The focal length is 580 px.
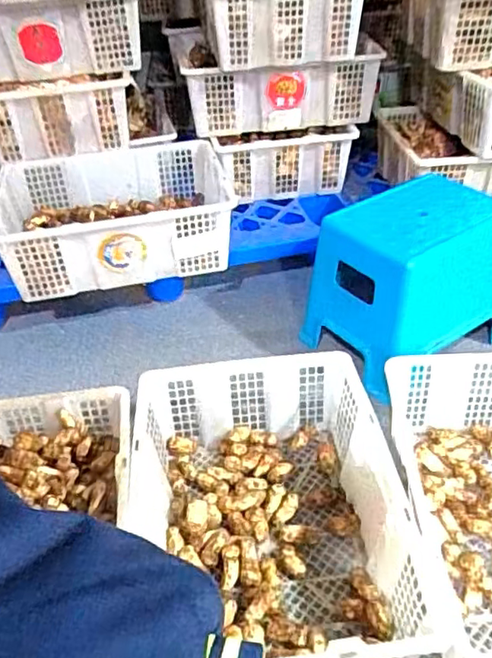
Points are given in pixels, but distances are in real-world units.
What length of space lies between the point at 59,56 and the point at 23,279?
480mm

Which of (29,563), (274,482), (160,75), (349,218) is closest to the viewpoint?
(29,563)

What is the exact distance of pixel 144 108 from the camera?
149.2 cm

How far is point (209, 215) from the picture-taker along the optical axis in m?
1.117

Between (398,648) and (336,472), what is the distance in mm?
364

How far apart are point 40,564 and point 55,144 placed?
118.5 cm

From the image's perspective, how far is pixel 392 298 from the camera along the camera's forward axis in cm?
101.7

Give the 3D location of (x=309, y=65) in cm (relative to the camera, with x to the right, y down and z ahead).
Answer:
(14.2, -58.4, 127.8)

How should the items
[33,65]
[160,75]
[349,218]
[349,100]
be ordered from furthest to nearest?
[160,75] > [349,100] > [33,65] > [349,218]

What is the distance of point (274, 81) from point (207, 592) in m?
1.235

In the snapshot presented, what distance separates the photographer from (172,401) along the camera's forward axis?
986 millimetres

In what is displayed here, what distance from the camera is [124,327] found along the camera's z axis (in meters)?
1.308

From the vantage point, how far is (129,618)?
25.8cm

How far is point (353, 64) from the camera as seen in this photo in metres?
1.296

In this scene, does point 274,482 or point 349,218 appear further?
point 349,218

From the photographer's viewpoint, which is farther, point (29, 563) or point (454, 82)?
point (454, 82)

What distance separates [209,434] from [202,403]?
0.214 ft

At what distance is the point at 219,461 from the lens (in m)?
0.986

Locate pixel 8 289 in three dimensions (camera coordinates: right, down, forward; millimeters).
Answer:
(-494, -84, 1207)

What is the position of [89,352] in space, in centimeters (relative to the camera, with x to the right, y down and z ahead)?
(-34.0, 5.0, 126.3)

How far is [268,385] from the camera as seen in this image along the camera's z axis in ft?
3.237

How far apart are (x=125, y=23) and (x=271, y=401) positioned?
0.853 meters

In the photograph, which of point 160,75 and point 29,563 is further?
point 160,75
